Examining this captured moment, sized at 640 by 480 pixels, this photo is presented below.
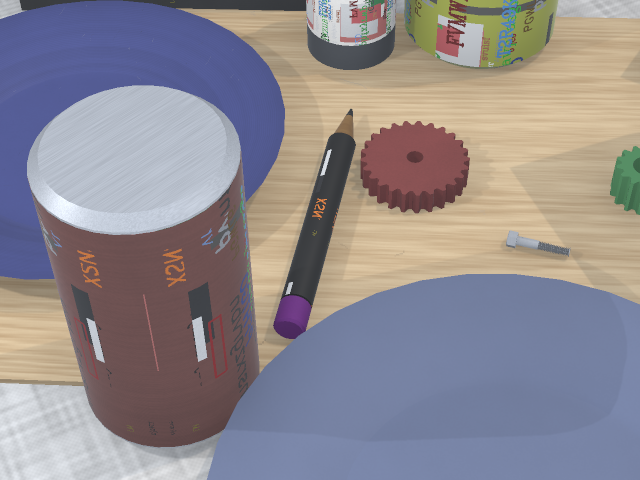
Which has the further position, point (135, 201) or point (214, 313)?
point (214, 313)

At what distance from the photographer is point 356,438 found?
427 mm

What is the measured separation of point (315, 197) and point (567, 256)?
0.109m

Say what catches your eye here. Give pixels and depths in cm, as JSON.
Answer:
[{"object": "can", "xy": [150, 259], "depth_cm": 35.3}, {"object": "marker", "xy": [316, 233], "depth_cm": 48.6}]

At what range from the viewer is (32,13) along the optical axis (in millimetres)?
585

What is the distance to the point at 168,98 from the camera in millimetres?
378

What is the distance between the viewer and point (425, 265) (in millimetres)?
490

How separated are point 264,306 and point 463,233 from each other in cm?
9.2

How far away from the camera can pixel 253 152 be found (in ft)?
1.697

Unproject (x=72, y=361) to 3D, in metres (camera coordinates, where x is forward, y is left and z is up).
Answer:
(0.459, 0.096, -0.047)

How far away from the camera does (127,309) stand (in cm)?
36.9

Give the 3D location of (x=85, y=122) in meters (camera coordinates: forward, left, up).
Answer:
(0.370, 0.074, 0.037)

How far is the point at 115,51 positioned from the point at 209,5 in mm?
64

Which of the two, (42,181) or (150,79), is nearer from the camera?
(42,181)

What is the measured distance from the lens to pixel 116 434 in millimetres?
429

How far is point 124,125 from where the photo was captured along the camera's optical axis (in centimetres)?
36.9

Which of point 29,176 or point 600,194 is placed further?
point 600,194

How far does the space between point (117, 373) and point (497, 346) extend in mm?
146
